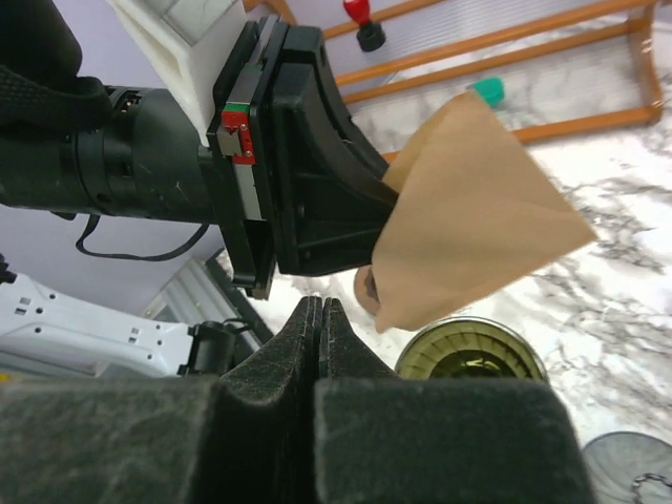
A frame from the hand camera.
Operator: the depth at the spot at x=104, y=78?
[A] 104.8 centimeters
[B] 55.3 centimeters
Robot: B
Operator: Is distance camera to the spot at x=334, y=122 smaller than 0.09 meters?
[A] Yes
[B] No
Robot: B
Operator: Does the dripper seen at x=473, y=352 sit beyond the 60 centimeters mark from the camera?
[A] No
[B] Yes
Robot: A
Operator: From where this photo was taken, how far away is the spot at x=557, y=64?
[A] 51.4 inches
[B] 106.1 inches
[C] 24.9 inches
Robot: C
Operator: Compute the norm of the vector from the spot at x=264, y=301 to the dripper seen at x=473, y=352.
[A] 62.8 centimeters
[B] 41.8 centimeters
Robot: B
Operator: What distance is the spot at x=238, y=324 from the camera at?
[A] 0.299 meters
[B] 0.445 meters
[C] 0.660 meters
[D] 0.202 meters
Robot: C
